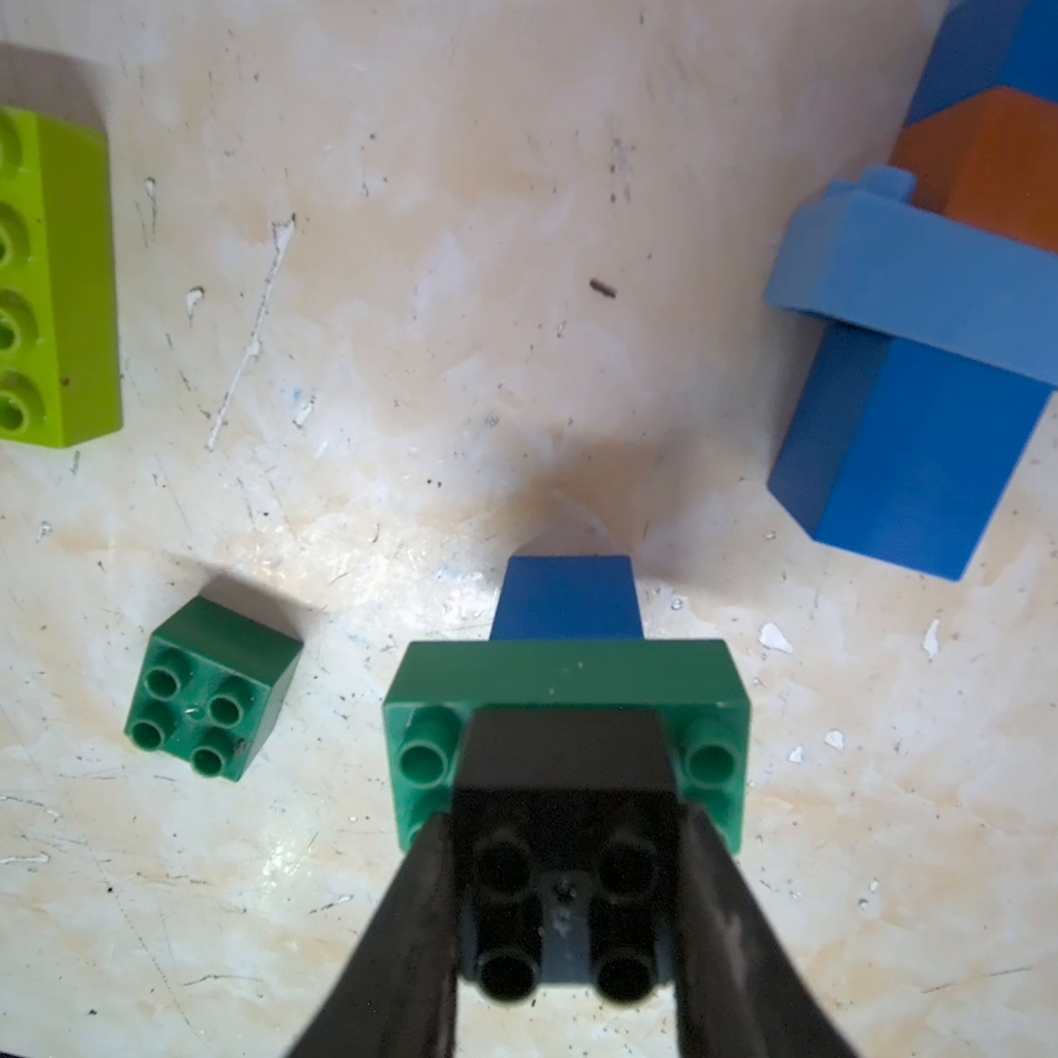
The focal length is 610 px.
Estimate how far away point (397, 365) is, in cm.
14.6
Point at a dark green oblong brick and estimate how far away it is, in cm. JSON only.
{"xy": [564, 672], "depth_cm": 10.9}
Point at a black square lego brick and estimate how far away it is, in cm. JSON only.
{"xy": [564, 771], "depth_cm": 8.6}
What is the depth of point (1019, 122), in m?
0.099
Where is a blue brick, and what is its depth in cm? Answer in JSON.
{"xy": [567, 598], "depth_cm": 13.9}
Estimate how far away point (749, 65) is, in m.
0.126
